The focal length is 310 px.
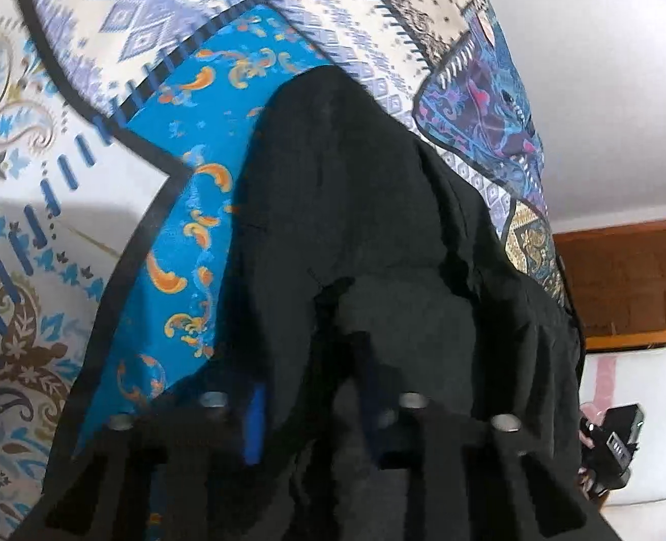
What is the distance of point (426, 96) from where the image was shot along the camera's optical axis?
24.5 cm

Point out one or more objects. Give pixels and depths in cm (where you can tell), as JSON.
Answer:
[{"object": "wooden door", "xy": [639, 276]}, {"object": "patchwork bedspread", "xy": [59, 190], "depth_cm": 6.9}, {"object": "large black garment", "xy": [364, 200], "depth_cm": 13.3}]

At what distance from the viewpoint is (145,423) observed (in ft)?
0.203

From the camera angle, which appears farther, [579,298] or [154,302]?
[579,298]

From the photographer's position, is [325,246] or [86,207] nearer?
[86,207]

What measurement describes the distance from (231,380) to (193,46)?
0.450ft

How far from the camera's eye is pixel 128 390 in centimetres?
7.7

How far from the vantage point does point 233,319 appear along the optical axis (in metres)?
0.101

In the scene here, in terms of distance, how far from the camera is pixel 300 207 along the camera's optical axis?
0.381 feet

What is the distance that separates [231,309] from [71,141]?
0.083 m

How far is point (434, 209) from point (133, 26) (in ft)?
0.545

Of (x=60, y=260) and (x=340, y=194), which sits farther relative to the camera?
(x=340, y=194)

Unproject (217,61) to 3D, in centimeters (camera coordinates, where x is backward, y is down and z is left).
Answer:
(-11.0, -9.4, 5.0)

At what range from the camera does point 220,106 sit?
11.1cm

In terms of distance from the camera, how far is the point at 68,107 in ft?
0.220

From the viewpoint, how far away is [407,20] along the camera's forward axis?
0.654 ft

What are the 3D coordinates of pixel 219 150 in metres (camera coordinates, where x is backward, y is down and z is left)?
(-0.109, -0.047, 0.044)
